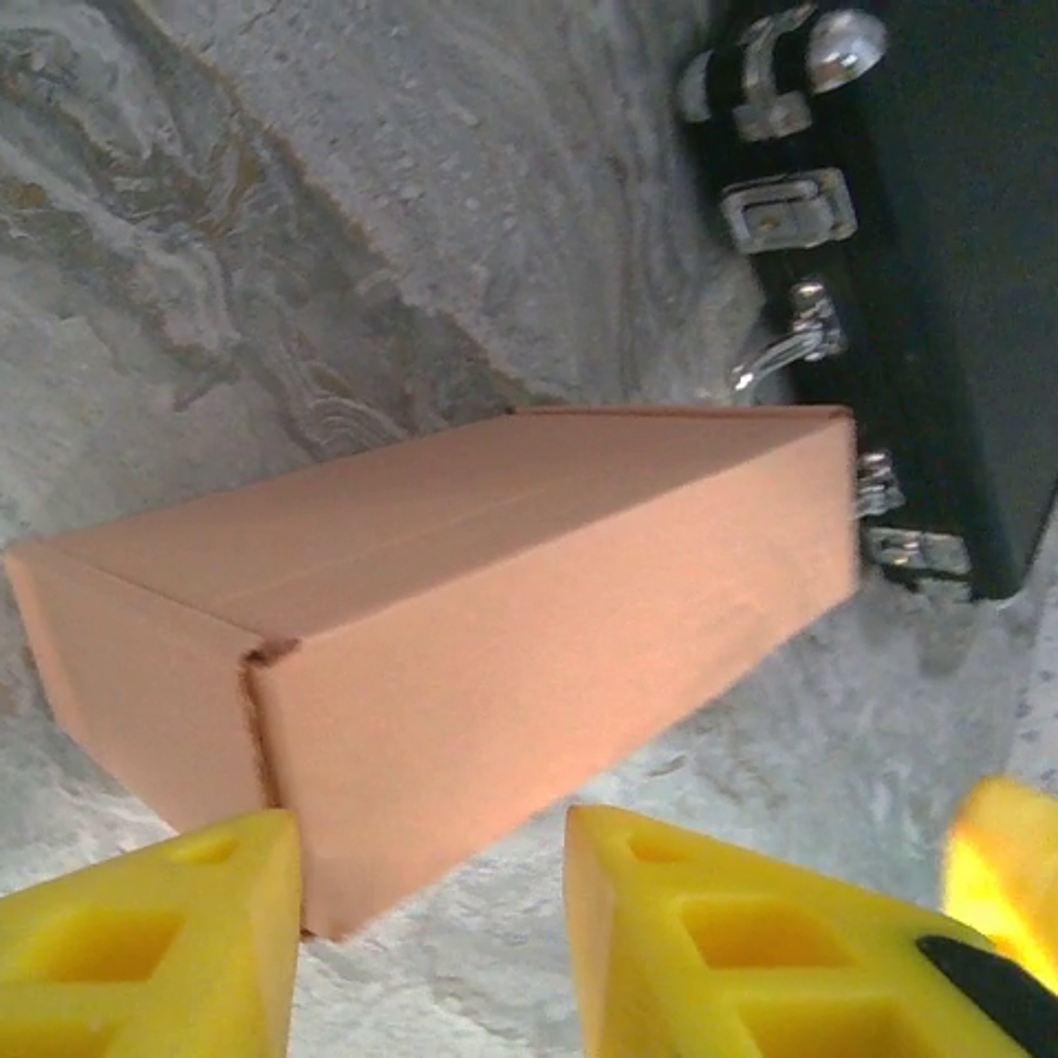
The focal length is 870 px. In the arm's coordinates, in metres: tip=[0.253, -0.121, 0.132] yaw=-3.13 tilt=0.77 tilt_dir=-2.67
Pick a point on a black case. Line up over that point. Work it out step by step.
Black case: at (902, 155)
Spot straight below the gripper: (333, 801)
Offset right in the image ≈ 0.240 m
Offset up in the image ≈ 0.127 m
Image right, in the arm's axes = (cos(yaw), sin(yaw)) = (cos(-3.13), sin(-3.13)) = (-1.000, -0.012)
Image up, in the arm's axes = (-sin(yaw), cos(yaw)) = (0.012, -1.000)
Move = offset right · image right + offset up · image up = 0.240 · (-1.000, -0.012) + 0.127 · (0.012, -1.000) = (-0.238, -0.130) m
Target = tip + move = (0.253, -0.121) + (-0.238, -0.130) = (0.015, -0.251) m
Distance to move = √((-0.238)² + (-0.130)²) = 0.271 m
Lined up to begin with (within 0.02 m)? 0.271 ≥ 0.02, so no
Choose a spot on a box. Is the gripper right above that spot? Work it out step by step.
Box: at (397, 644)
Spot straight below the gripper: (333, 801)
Offset right in the image ≈ 0.010 m
Offset up in the image ≈ 0.019 m
Image right, in the arm's axes = (cos(yaw), sin(yaw)) = (cos(-3.13), sin(-3.13)) = (-1.000, -0.012)
Image up, in the arm's axes = (-sin(yaw), cos(yaw)) = (0.012, -1.000)
Move = offset right · image right + offset up · image up = 0.010 · (-1.000, -0.012) + 0.019 · (0.012, -1.000) = (-0.010, -0.019) m
Target = tip + move = (0.253, -0.121) + (-0.010, -0.019) = (0.243, -0.140) m
Distance to move = √((-0.010)² + (-0.019)²) = 0.021 m
Lined up (within 0.02 m)? 0.021 ≥ 0.02, so no
